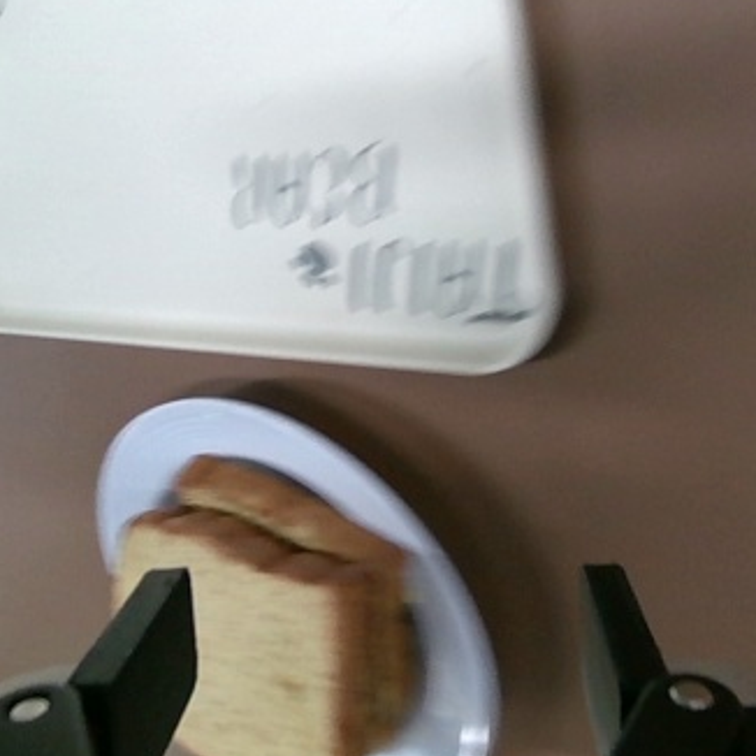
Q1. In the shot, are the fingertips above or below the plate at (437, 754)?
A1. above

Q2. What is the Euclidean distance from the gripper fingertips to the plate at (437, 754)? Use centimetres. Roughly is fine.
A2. 27

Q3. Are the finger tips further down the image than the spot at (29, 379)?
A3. yes

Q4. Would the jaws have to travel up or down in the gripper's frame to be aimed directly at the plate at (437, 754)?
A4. down

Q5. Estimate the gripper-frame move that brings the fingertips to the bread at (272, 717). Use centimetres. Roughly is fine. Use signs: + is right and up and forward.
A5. [-6, -15, 19]

